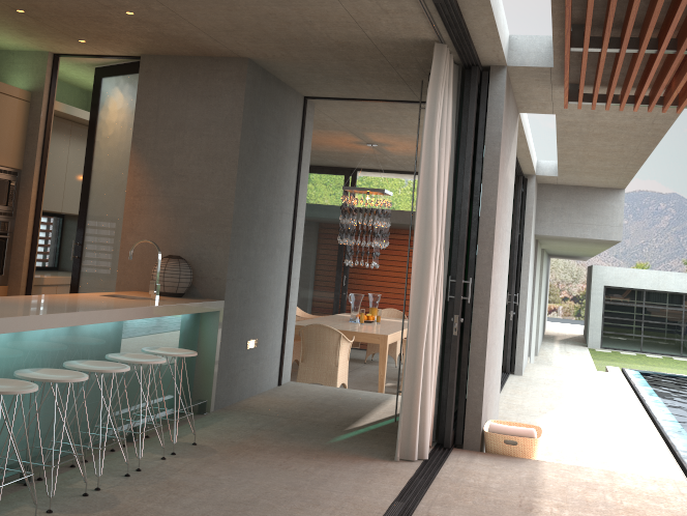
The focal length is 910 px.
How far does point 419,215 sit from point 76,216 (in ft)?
17.0

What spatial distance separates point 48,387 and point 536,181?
38.5 ft

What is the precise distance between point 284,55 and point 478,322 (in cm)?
265

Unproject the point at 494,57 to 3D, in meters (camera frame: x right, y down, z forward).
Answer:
(1.15, -1.52, 6.87)

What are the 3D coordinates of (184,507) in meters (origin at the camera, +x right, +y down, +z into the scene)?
(-0.82, 1.28, 4.86)

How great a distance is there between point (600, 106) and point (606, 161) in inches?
165

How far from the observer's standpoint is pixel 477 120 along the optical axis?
7457mm

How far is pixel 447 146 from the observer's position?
678 centimetres

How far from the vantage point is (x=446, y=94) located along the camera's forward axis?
263 inches

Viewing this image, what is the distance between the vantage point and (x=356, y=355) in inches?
612

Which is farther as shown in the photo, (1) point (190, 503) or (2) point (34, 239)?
(2) point (34, 239)

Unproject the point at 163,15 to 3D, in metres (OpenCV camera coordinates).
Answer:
(-1.28, -1.73, 6.37)

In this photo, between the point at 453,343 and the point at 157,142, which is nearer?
the point at 453,343

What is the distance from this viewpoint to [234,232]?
7696mm

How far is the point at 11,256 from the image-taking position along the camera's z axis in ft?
26.5

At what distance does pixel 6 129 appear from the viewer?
25.6ft

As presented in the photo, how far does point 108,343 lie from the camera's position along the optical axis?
19.9ft

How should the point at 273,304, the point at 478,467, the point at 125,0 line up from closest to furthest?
the point at 125,0 → the point at 478,467 → the point at 273,304

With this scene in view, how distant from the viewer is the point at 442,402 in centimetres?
716

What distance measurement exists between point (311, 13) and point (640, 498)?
381cm

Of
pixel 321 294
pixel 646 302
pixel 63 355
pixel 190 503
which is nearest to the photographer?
pixel 190 503

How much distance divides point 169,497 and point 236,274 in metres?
3.06

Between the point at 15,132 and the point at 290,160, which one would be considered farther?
the point at 290,160
